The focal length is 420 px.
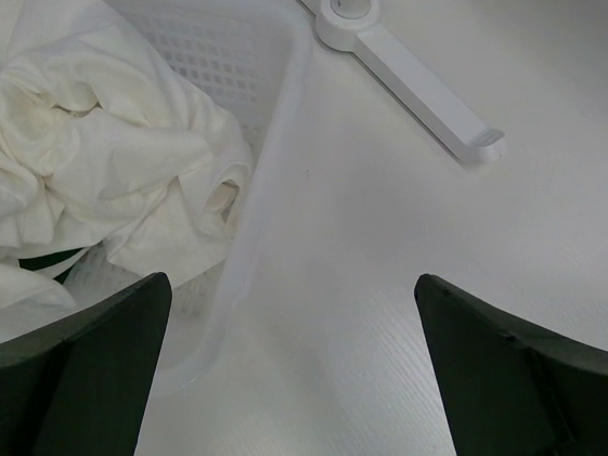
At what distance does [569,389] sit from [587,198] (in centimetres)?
34.0

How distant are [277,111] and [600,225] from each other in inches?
10.84

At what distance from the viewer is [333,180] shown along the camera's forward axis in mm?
360

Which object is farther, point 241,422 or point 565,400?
point 241,422

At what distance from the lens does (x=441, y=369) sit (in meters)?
0.13

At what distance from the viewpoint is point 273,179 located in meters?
0.26

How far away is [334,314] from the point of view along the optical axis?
0.33 meters

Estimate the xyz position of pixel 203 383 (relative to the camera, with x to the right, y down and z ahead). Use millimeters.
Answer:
(-76, 118, 317)

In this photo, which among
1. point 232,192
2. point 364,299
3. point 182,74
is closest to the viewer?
point 232,192

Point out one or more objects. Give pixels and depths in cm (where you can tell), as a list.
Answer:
- crumpled white t-shirt (94, 154): 26.7 cm
- white mesh basket (269, 34)

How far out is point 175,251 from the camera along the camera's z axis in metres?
0.34

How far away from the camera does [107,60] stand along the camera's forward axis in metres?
0.27

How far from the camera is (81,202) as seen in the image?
0.918ft

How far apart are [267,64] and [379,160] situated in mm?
122

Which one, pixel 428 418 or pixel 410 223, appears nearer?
pixel 428 418

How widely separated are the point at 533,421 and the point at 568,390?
14mm

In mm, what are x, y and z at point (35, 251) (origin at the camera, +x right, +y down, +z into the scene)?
(-185, 16, 288)

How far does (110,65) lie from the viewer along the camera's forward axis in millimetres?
274
